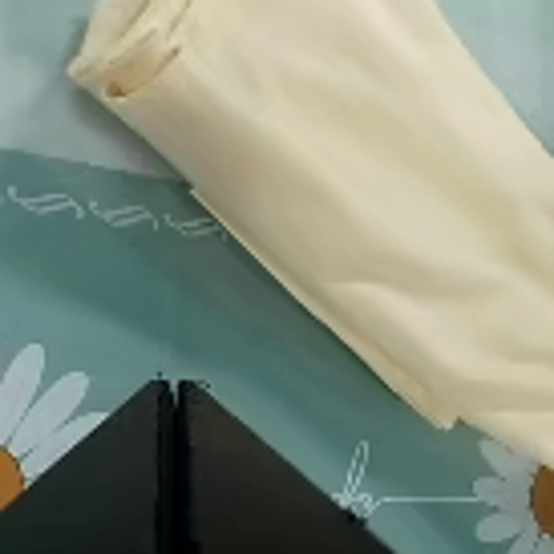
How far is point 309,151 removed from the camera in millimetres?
399

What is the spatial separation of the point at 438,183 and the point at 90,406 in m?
0.182

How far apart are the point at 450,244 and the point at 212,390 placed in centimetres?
12.3

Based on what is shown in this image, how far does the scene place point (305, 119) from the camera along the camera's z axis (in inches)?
15.91

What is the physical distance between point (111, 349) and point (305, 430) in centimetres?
10.1

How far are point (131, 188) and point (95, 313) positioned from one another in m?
0.055

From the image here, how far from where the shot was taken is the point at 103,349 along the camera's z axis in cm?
38.0

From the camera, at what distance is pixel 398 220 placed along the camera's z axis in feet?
1.377

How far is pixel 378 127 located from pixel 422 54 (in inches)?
1.70

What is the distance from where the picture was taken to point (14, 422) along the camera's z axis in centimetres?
35.5

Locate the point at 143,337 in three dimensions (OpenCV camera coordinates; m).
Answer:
(-0.054, 0.025, 0.392)

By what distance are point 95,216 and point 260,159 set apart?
0.070 m

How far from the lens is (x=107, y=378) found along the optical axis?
38.0 cm

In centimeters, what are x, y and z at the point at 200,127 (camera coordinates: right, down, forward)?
(-3.0, -5.9, 37.9)

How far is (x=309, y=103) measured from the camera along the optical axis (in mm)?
407

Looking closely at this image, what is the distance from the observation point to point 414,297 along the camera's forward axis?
0.424 metres

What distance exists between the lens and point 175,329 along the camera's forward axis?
0.401 m

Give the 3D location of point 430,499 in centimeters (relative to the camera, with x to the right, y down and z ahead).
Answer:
(7.3, 10.6, 47.2)
